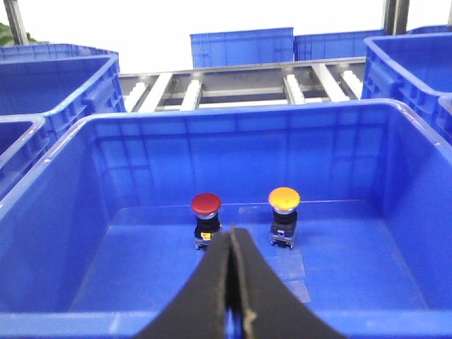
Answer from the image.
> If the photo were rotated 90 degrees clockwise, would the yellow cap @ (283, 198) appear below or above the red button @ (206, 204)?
below
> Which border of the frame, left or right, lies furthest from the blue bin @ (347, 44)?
left
